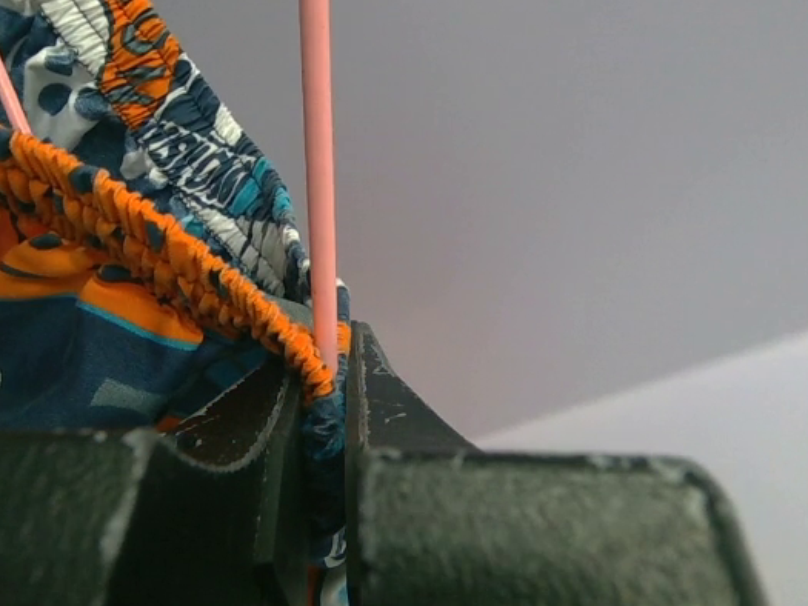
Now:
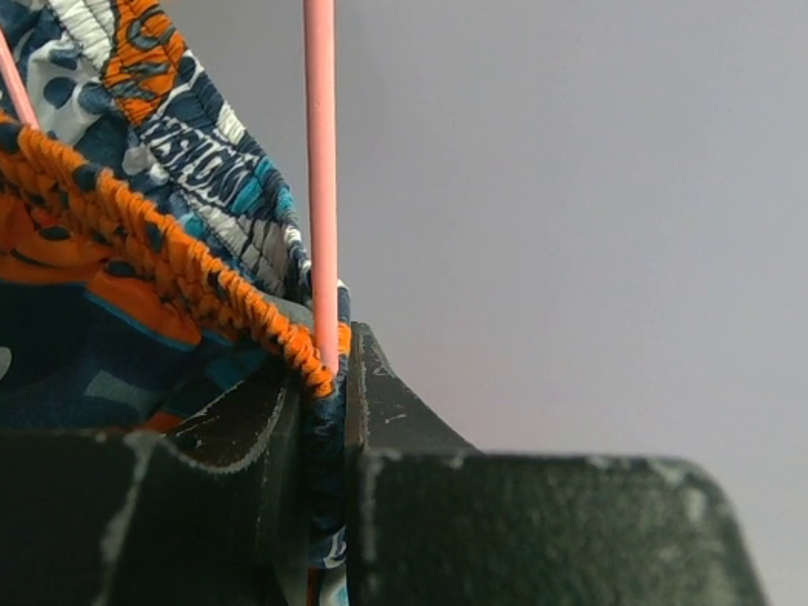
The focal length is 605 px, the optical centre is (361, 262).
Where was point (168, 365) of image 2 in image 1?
moved
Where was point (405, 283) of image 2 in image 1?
[185, 32]
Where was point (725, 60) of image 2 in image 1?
out of view
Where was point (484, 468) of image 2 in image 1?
on the gripper
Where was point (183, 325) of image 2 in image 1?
moved
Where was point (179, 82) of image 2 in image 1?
moved
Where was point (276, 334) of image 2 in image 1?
moved
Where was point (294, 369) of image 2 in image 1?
on the gripper
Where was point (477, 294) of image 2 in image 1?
[253, 14]
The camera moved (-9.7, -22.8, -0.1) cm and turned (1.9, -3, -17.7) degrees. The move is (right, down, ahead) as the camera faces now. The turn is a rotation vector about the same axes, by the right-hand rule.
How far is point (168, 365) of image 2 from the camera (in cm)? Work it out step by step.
Match in image 1: it moved, so can't triangulate
Estimated depth ~ 15.2 cm
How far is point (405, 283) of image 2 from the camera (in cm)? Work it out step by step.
Match in image 1: (185, 32)
Lens distortion: small
Corrected for the turn = (185, 32) rotated by (-1.9, 3, 17.7) degrees = (293, 20)
Disparity in y = 20 - 283 = -263 px
Pixels from centre = 20 - 262 = -242 px
Depth = (focal length * move down - pixels from centre * move ahead) / disparity = (605 * (-22.8) - (-242) * (-0.1)) / (-263) = (-13794 - 24.2) / (-263) = -13818.2 / (-263) = 52.5 cm
